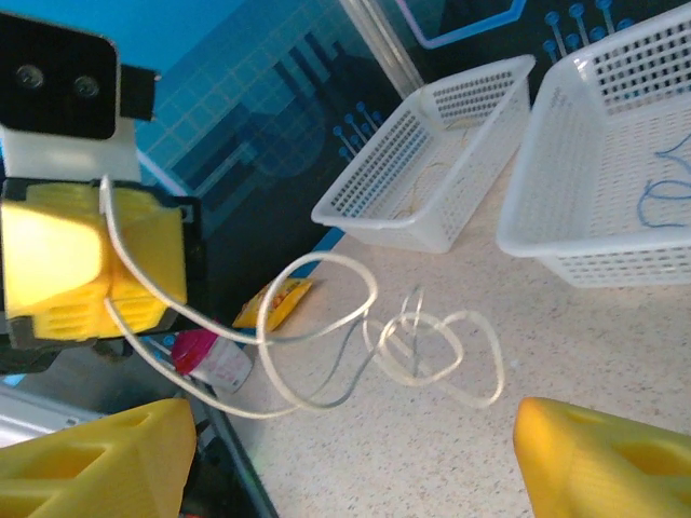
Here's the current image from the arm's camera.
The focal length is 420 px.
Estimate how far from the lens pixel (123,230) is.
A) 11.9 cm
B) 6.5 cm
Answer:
A
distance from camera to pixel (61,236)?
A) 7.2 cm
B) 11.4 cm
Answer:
B
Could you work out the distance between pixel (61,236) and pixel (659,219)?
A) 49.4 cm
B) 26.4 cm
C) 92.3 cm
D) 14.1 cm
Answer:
A
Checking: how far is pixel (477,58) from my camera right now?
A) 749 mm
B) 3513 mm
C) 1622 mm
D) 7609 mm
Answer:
A
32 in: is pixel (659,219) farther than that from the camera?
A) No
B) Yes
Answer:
A
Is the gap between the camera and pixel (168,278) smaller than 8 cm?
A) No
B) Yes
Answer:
A
